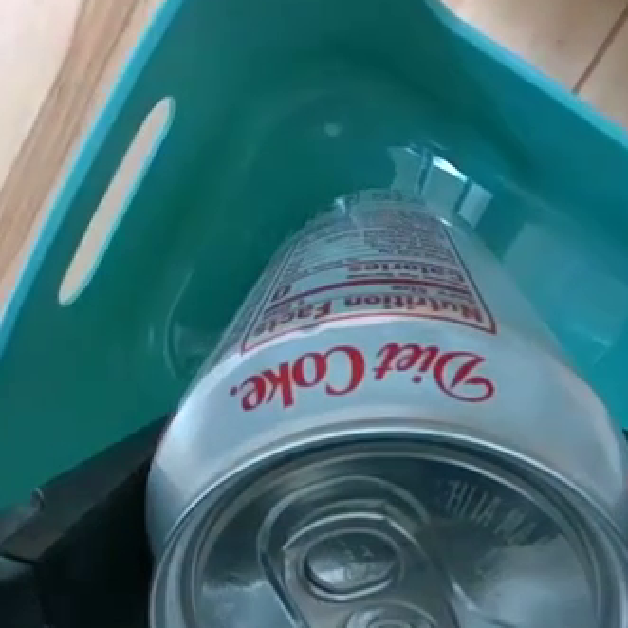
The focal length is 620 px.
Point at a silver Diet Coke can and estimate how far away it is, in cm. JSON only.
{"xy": [397, 511], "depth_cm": 6.7}
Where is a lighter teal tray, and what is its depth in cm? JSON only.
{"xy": [338, 90], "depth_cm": 16.9}
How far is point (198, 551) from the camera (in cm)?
6.8
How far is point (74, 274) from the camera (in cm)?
18.2
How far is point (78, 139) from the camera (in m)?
0.18
